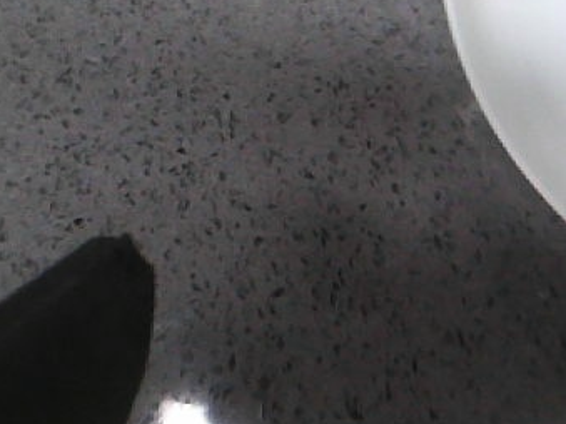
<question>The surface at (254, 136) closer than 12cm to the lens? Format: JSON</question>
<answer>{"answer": false}</answer>
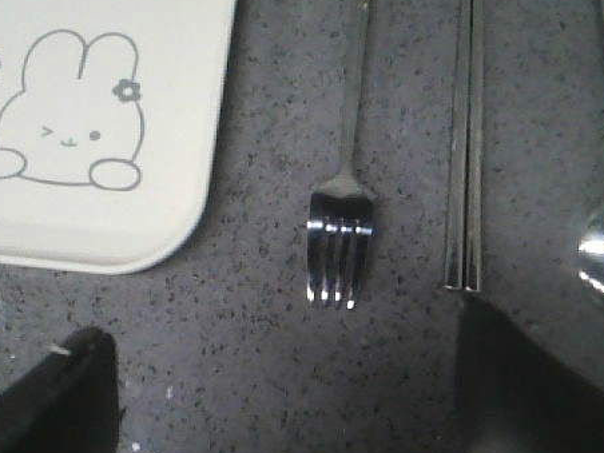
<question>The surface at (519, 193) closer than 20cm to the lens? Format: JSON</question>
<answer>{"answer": false}</answer>
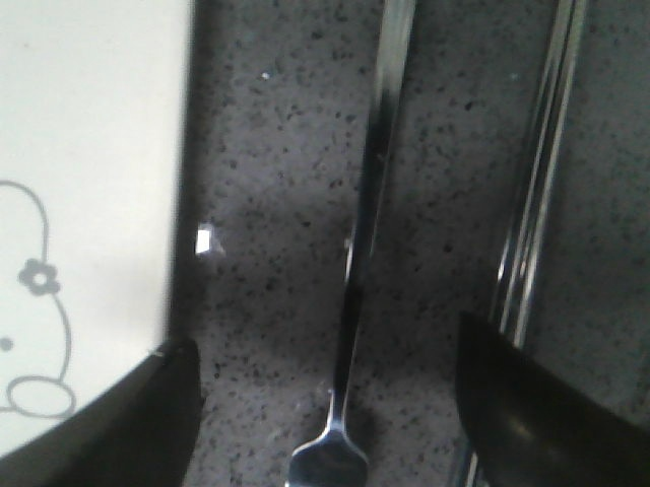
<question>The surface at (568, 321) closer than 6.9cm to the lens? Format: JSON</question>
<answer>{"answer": false}</answer>
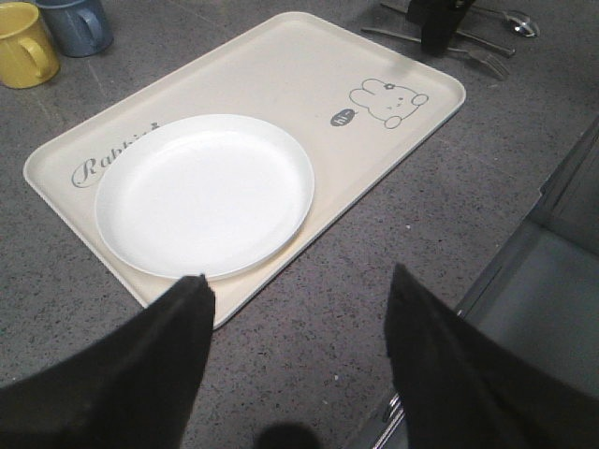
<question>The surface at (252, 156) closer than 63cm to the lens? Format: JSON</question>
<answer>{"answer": true}</answer>
